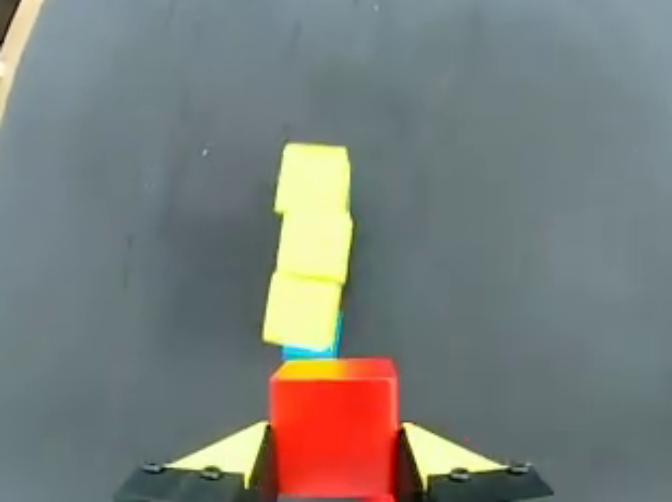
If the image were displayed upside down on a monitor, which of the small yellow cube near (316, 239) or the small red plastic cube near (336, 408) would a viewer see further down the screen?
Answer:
The small yellow cube.
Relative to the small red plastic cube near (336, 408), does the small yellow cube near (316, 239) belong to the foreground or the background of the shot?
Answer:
The background.
